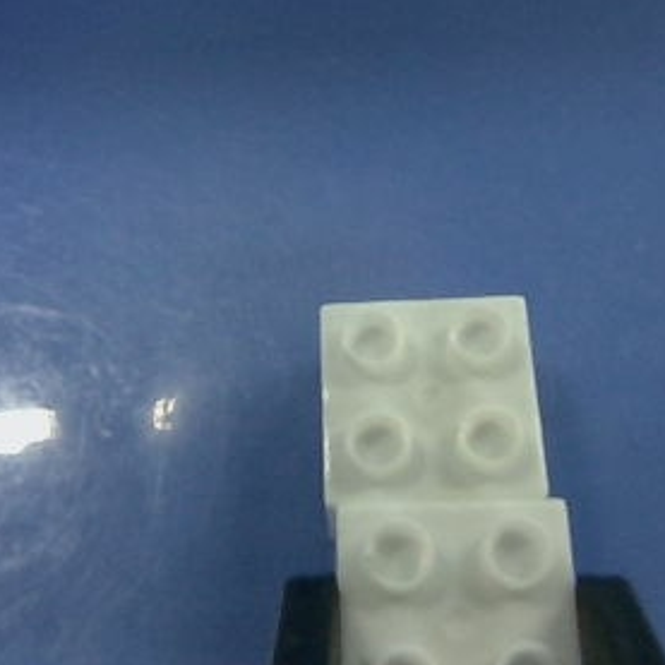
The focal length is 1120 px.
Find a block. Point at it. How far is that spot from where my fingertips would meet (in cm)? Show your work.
Where the fingertips would meet: at (456, 647), depth ~ 16.0 cm
Block: at (430, 414), depth ~ 16.4 cm
Ahead = object depth - fingertip depth = 16.4 - 16.0 = 0.4 cm
Right of the fingertips ~ -0.4 cm
Down from the fingertips ~ -3.3 cm
Total distance = sqrt(ahead**2 + right**2 + down**2) = sqrt(0.4**2 + (-0.4)**2 + (-3.3)**2) = 3.3 cm
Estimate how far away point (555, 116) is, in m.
0.21
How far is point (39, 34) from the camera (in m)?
0.23
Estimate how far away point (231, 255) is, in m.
0.20
